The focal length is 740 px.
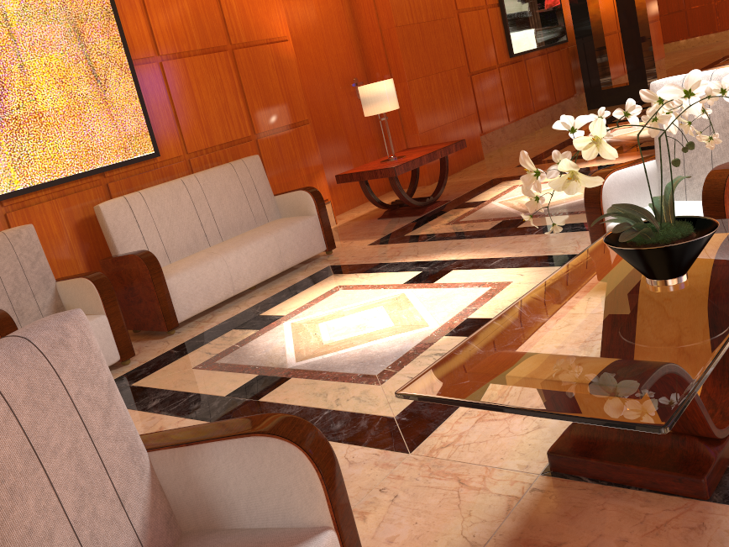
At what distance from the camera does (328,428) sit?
3054 millimetres

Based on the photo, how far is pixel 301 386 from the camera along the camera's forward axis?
355 centimetres

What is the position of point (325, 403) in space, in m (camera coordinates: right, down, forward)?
(-0.17, 0.57, 3.30)

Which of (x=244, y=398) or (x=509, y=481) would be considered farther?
(x=244, y=398)

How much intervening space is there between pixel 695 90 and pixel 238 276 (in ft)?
12.2

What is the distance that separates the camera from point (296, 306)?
194 inches

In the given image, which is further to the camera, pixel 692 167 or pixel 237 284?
pixel 237 284

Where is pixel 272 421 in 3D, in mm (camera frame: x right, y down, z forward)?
(-218, 349, 1769)

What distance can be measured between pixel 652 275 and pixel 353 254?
12.6 feet

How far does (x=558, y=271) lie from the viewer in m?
2.69

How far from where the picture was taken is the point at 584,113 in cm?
1178

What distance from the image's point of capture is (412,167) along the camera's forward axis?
6.65 meters

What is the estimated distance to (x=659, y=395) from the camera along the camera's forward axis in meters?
1.68

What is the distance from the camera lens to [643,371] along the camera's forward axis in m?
1.80

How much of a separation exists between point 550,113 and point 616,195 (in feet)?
27.0

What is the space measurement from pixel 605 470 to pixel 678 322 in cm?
53

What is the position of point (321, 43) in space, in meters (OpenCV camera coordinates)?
(-0.46, -2.47, 7.88)

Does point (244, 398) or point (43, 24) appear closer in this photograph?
point (244, 398)

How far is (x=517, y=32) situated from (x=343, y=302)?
23.5 ft

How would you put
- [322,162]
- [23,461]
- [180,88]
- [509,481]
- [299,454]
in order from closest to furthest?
1. [23,461]
2. [299,454]
3. [509,481]
4. [180,88]
5. [322,162]

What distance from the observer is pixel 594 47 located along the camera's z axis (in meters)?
11.6

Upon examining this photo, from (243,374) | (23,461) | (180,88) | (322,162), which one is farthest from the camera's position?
(322,162)

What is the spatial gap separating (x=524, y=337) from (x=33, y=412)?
133 cm
